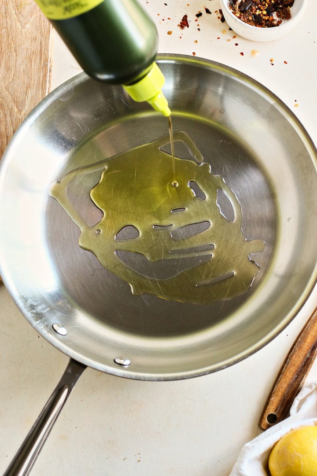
the point at 34,375 depth - 54 centimeters.
the yellow bottle cap distance from lens - 43 centimeters.
the olive oil in pan at 166,225 ↔ the yellow bottle cap at 150,90 distance - 16 centimeters.
depth of the olive oil in pan at 166,225 - 56 centimeters.
the point at 163,169–the point at 295,226 distance - 14 centimeters.
real distance the point at 34,375 to the point at 262,20 - 41 centimeters.
the point at 262,20 distance from viewpoint - 57 centimeters.
depth to the point at 163,169 - 57 centimeters.
